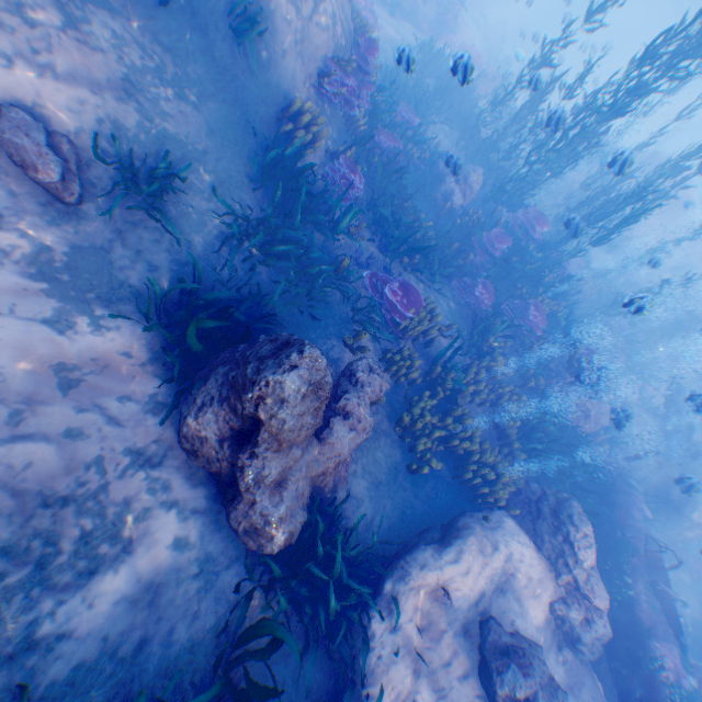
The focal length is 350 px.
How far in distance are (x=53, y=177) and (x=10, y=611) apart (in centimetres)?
503

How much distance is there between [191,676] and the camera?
3.78 m

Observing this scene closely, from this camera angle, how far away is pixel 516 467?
8.59m

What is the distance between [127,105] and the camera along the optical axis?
5.75m

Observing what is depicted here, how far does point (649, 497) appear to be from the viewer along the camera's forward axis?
12930 mm

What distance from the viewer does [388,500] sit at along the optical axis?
6.68m

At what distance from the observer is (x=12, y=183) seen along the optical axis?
4824 mm

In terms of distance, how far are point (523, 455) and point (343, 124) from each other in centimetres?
1031

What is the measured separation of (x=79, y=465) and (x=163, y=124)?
5.72 metres

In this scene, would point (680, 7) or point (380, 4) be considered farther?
point (680, 7)

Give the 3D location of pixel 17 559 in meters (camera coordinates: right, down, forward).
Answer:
(-3.08, 1.93, 3.24)

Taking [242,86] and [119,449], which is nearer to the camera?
[119,449]

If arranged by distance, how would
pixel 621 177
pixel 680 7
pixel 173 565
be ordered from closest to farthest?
pixel 173 565, pixel 621 177, pixel 680 7

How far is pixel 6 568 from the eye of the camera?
316 cm

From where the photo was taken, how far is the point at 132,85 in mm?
5777

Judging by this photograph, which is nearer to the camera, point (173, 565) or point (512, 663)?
point (173, 565)

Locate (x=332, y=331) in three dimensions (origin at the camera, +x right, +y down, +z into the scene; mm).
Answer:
(-389, -413, 7551)

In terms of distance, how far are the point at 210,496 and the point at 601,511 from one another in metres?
10.4

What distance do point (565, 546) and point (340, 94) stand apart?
457 inches

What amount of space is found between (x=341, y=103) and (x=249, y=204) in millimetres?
4150

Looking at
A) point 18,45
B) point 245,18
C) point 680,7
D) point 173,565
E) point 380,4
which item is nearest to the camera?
point 173,565

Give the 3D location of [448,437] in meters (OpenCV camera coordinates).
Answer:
(2.15, 1.90, 7.76)

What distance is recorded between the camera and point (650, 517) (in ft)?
37.9
